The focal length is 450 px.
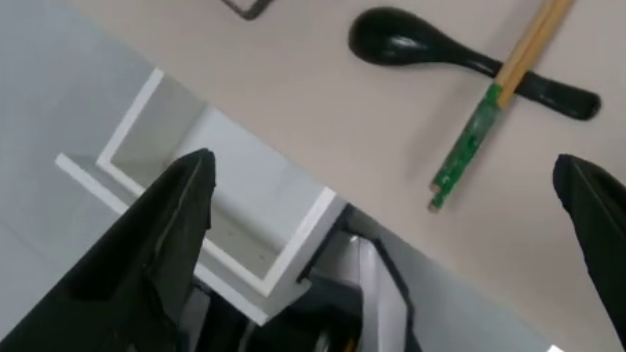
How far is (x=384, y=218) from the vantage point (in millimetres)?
301

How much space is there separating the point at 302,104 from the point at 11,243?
1.344 meters

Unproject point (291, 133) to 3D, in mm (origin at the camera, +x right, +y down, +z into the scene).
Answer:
(-14, -30, 319)

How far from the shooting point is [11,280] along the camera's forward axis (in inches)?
52.93

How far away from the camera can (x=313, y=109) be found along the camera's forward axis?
1.042 ft

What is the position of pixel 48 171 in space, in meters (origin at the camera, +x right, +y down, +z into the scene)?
(-0.722, -0.012, 1.308)

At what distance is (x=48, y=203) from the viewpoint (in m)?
1.308

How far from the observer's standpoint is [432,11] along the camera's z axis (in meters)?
0.307

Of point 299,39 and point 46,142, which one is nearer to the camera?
point 299,39

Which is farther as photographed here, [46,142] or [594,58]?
[46,142]

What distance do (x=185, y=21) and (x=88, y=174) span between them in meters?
0.406

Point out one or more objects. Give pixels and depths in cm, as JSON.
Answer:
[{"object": "spoon", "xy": [428, 43], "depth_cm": 28.8}]

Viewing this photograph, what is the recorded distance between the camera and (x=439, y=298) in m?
0.998

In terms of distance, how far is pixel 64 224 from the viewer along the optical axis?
4.248ft

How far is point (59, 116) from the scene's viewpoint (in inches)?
50.72

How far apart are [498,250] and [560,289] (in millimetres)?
45

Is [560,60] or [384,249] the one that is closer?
[560,60]

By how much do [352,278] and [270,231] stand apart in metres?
0.331
